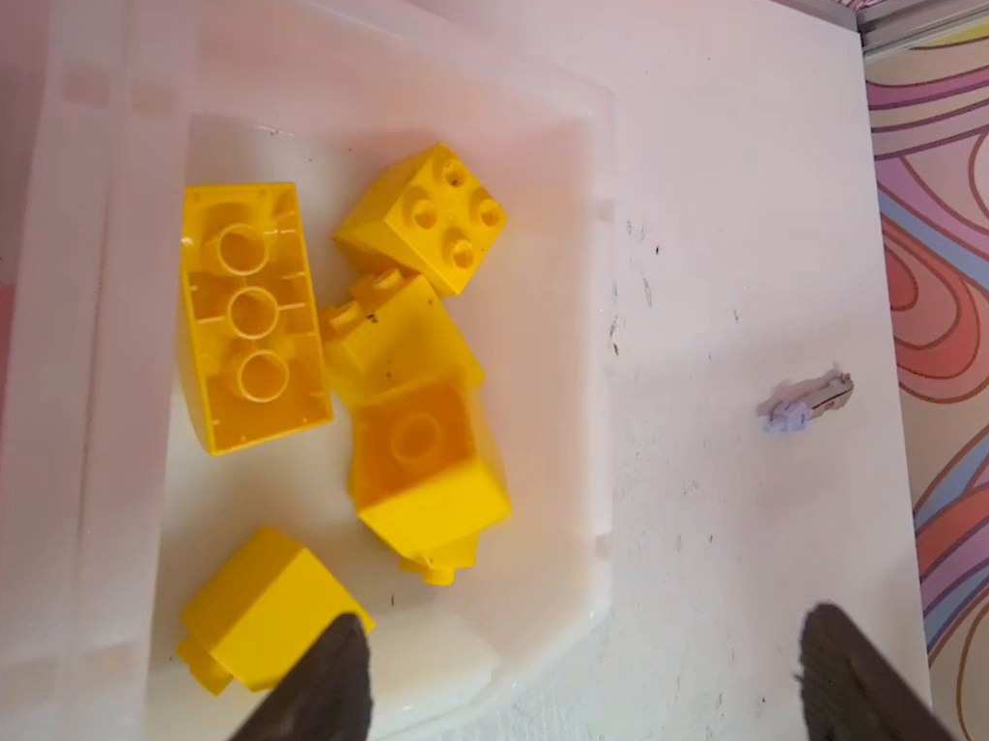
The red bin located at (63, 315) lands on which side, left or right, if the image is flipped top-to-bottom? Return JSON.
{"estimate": "left"}
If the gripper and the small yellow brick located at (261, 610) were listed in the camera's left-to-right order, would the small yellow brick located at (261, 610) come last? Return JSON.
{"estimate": "no"}
